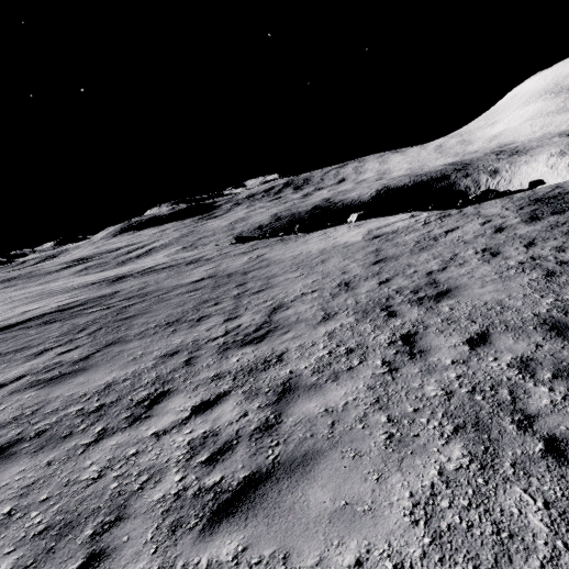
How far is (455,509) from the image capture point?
2.73 metres

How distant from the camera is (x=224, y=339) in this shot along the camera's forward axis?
7.76m

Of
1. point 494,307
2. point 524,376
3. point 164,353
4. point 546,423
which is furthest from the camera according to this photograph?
point 164,353

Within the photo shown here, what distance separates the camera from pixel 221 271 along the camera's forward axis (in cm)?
1667

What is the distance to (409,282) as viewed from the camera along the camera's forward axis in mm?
8719

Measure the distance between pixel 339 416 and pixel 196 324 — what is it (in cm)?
587

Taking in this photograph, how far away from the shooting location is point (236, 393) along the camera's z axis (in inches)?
208

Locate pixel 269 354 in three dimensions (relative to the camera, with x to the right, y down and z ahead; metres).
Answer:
(-0.26, 1.27, 6.47)

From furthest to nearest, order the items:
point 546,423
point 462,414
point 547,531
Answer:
point 462,414 > point 546,423 > point 547,531

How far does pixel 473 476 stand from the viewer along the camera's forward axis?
9.78 feet

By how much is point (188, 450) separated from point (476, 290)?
20.6ft

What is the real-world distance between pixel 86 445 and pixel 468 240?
11463 millimetres

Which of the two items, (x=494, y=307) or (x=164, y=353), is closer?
(x=494, y=307)

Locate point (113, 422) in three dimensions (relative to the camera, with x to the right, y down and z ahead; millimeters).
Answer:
(-2453, 1986, 5255)

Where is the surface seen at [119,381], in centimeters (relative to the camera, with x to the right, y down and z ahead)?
(-301, 177, 664)

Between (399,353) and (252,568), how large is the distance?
351cm

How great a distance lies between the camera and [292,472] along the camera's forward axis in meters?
3.49

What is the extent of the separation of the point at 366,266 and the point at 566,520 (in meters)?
9.04

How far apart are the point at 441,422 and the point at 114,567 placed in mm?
3230

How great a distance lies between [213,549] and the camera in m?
2.88

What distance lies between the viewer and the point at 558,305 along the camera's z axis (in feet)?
18.9

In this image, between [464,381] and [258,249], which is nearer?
[464,381]

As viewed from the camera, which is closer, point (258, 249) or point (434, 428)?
point (434, 428)
